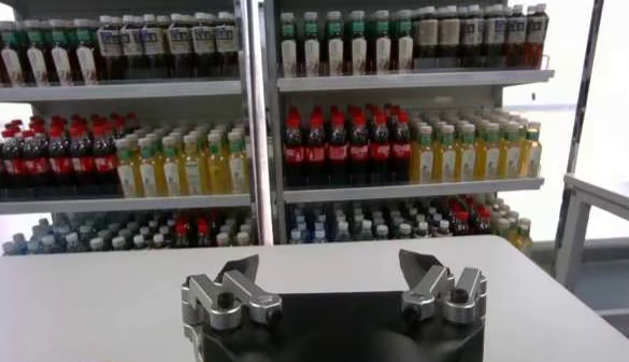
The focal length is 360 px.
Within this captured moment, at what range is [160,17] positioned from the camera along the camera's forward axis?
1.136 meters

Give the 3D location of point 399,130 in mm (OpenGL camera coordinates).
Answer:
(278, 163, -1158)

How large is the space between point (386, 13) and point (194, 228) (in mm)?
970

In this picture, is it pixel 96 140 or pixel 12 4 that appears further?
pixel 12 4

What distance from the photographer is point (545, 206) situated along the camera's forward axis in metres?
1.711

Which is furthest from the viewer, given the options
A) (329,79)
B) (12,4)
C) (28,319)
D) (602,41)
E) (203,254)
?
(602,41)

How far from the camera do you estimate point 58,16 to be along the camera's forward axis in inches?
54.73

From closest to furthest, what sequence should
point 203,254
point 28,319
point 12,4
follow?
point 28,319, point 203,254, point 12,4

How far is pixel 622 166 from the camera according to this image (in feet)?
5.912

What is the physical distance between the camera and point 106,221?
139.0 cm

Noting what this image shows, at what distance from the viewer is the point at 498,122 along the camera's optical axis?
1.197 metres

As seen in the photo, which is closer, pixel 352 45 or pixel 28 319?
pixel 28 319

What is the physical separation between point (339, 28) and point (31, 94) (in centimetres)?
97.3

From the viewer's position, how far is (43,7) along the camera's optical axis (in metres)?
1.374

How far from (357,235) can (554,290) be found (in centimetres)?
77.3

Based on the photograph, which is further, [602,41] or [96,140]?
[602,41]

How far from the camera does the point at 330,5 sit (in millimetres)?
1359

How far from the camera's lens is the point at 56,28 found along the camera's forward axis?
109.8 cm

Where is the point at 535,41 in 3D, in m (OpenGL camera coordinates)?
(0.712, 0.447, -1.124)

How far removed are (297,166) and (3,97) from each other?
93.0 centimetres

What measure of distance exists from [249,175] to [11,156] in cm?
76.5

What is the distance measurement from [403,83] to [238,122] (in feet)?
2.198

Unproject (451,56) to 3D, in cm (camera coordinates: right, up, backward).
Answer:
(44.0, 40.0, -113.8)
